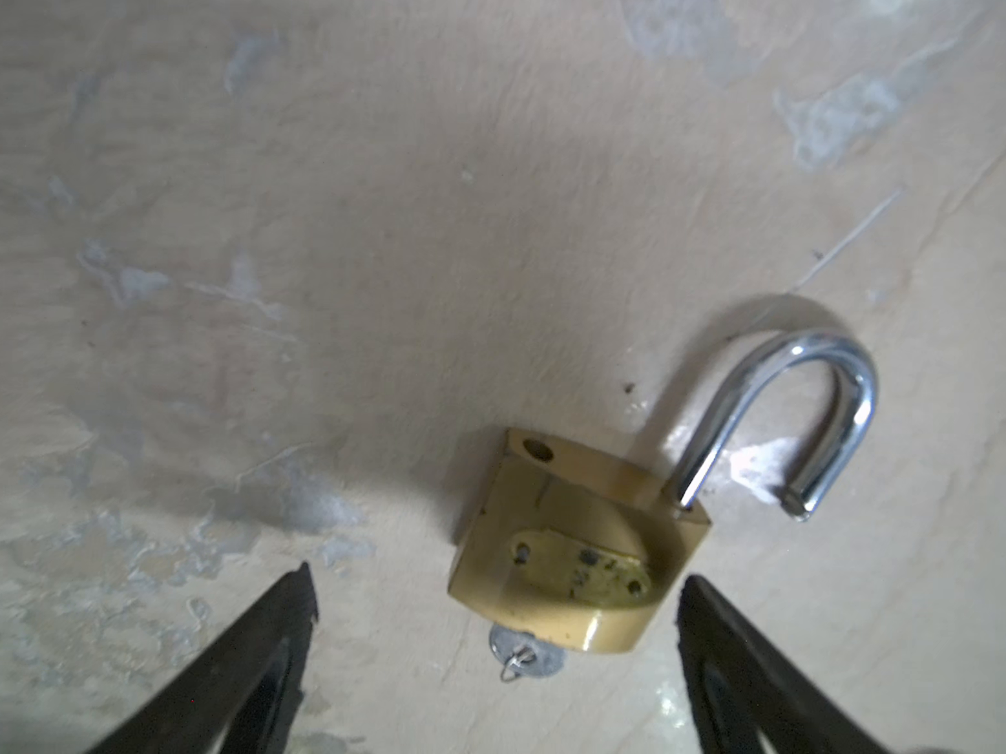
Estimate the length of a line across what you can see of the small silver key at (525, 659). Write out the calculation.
True size ≈ 2.2 cm
Edge pixels: (490, 650), (561, 669)
Size in the image = √((561 − 490)² + (669 − 650)²) = 73 px
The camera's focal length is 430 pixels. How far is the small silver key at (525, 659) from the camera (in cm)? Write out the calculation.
Distance from the camera = focal length × true size / size in the image = 430 × 2.2 / 73 = 13.0 cm
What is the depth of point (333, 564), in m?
0.11
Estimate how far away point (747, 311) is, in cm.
9.1
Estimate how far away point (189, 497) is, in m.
0.11
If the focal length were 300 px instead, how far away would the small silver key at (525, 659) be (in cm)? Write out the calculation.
Distance from the camera = focal length × true size / size in the image = 300 × 2.2 / 73 = 9.0 cm
